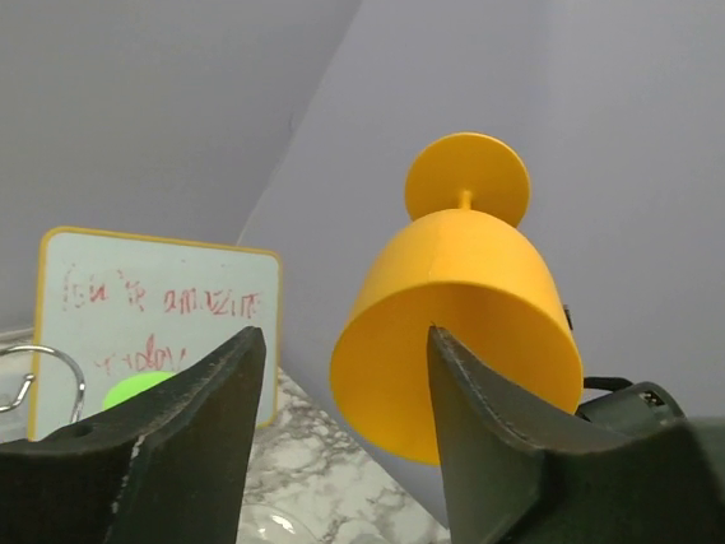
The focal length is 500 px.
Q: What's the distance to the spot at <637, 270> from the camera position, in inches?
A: roughly 27.7 inches
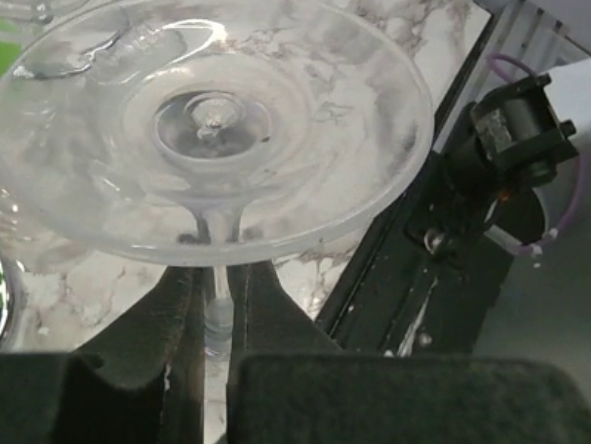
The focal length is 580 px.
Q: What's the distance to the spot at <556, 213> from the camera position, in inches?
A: roughly 25.7 inches
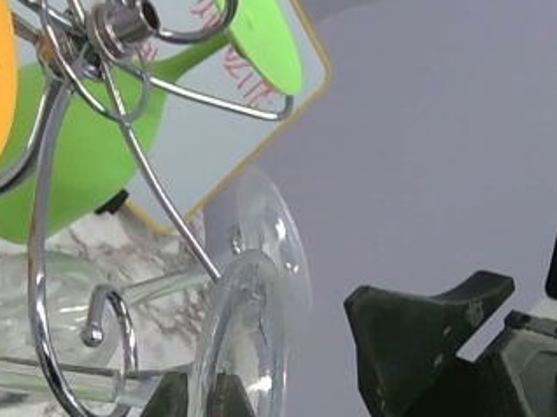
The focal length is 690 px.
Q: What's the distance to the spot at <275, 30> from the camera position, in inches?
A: roughly 13.0 inches
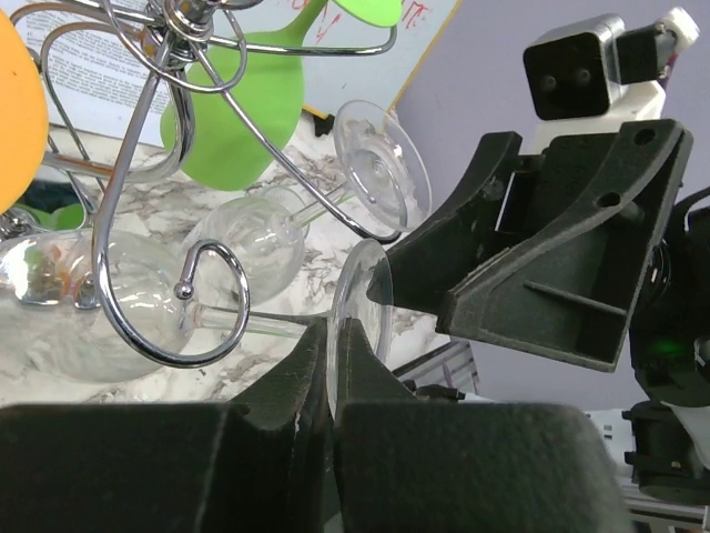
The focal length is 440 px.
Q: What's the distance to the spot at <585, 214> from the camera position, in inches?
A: roughly 6.3 inches
